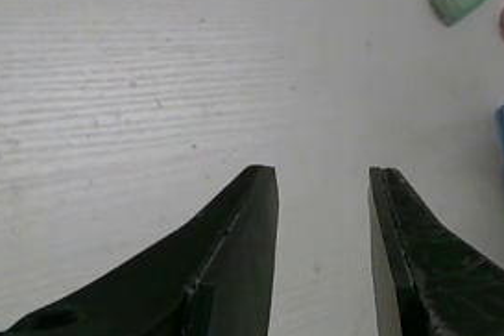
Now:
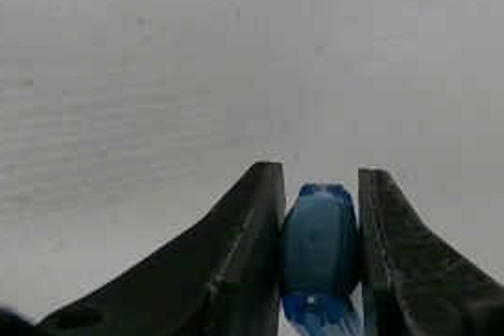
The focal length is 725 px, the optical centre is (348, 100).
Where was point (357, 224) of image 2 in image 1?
on the gripper
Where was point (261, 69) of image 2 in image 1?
[127, 173]
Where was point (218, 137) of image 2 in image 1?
[85, 247]
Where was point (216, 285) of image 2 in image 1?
on the gripper
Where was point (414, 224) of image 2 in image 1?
on the gripper
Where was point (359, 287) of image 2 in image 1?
on the gripper
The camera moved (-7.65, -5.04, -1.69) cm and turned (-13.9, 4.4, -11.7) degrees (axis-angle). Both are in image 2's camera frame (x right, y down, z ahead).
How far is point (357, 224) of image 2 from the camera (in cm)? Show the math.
In image 1: it moves with the camera, so can't triangulate
Depth ≈ 10.7 cm
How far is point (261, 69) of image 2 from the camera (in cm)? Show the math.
In image 1: (127, 173)
Lens distortion: small
With the camera's turn undone = (127, 173) rotated by (13.9, -4.4, 11.7) degrees = (69, -58)
Disparity in x = 69 − 261 = -192 px
Pixels from centre = 69 − 348 = -279 px
Depth = (focal length × move right − pixels from centre × move ahead) / disparity = (725 × (-7.65) − (-279) × (-1.69)) / (-192) = (-5546.25 − 471.51) / (-192) = -6017.76 / (-192) = 31.3 cm
